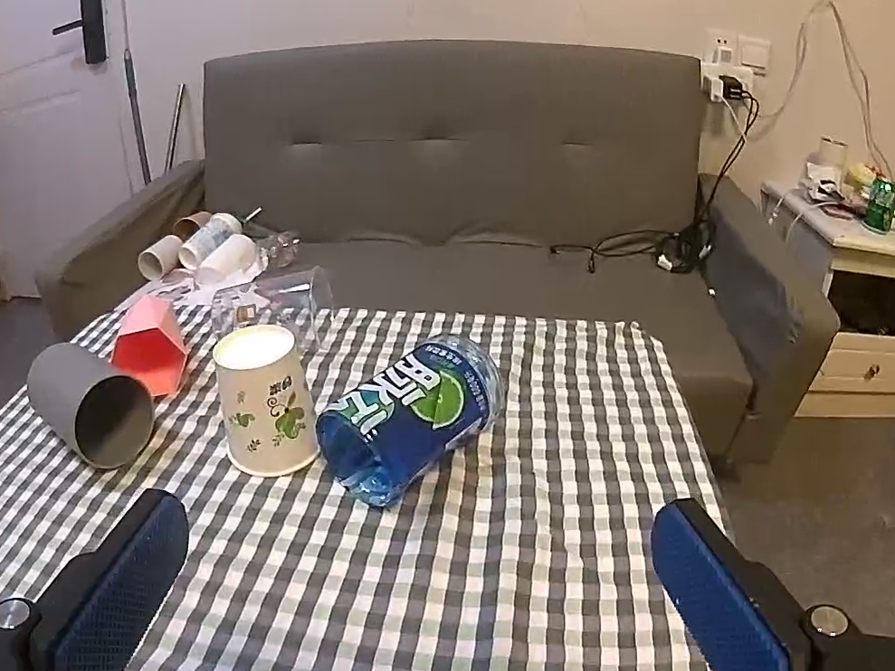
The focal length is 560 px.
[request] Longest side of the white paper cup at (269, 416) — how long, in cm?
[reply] 9.9 centimetres
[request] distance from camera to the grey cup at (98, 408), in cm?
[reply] 38.4 centimetres
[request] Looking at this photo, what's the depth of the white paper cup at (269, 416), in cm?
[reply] 33.7 centimetres
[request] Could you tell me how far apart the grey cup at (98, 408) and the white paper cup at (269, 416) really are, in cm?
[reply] 16.6 centimetres
